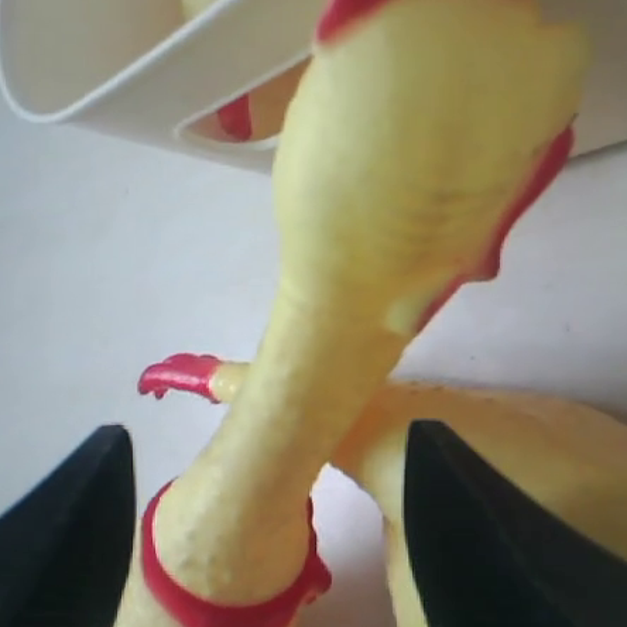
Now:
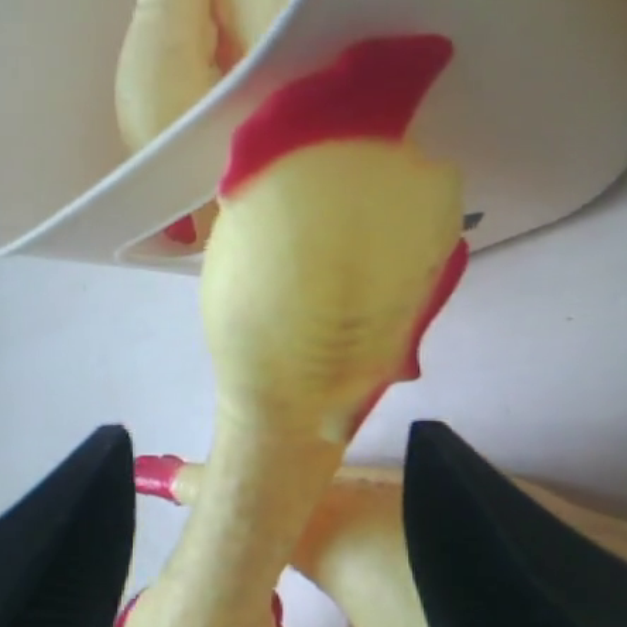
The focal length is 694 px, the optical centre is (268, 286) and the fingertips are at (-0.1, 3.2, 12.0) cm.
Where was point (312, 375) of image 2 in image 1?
[391, 254]
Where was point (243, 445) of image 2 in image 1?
[302, 329]
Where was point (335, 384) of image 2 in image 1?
[414, 268]
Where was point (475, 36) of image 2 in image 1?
out of view
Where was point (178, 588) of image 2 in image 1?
[217, 472]
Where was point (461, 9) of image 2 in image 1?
out of view
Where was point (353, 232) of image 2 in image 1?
[462, 91]
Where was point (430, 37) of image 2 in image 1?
out of view
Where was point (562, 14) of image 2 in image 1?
out of view
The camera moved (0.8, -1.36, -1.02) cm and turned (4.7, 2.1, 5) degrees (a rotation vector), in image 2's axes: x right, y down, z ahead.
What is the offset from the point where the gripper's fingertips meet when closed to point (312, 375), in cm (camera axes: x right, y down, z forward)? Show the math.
Same point in image 1: (391, 254)
Lens distortion: small
Corrected for the turn = (391, 254) rotated by (-4.7, -2.1, -5) degrees = (364, 301)
Parallax in y = 301 − 375 = -74 px
Pixels from centre = 301 − 286 = 15 px
Depth = (focal length × move down − pixels from centre × move ahead) / parallax = (694 × (-1.36) − 15 × (-1.02)) / (-74) = (-943.84 − (-15.3)) / (-74) = -928.54 / (-74) = 12.5 cm
Right of the camera = (x − centre x) × depth / focal length = (312 − 268) × 12.5 / 694 = 0.8 cm
Down from the camera = (y − centre y) × depth / focal length = (375 − 286) × 12.5 / 694 = 1.6 cm
Offset = (right, down, depth) − fingertips = (0.8, 1.6, 12.5) − (-0.1, 3.2, 12.0) = (0.9, -1.6, 0.5) cm
Between the fingers? maybe
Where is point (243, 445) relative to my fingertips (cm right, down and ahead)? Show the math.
Same point in image 1: (302, 329)
Lens distortion: small
Corrected for the turn = (302, 329) rotated by (-4.7, -2.1, -5) degrees = (283, 384)
Parallax in y = 384 − 445 = -61 px
Pixels from centre = 384 − 286 = 98 px
Depth = (focal length × move down − pixels from centre × move ahead) / parallax = (694 × (-1.36) − 98 × (-1.02)) / (-61) = (-943.84 − (-99.96)) / (-61) = -843.88 / (-61) = 13.8 cm
Right of the camera = (x − centre x) × depth / focal length = (243 − 268) × 13.8 / 694 = -0.5 cm
Down from the camera = (y − centre y) × depth / focal length = (445 − 286) × 13.8 / 694 = 3.2 cm
Offset = (right, down, depth) − fingertips = (-0.5, 3.2, 13.8) − (-0.1, 3.2, 12.0) = (-0.4, 0.0, 1.8) cm
Between the fingers? no
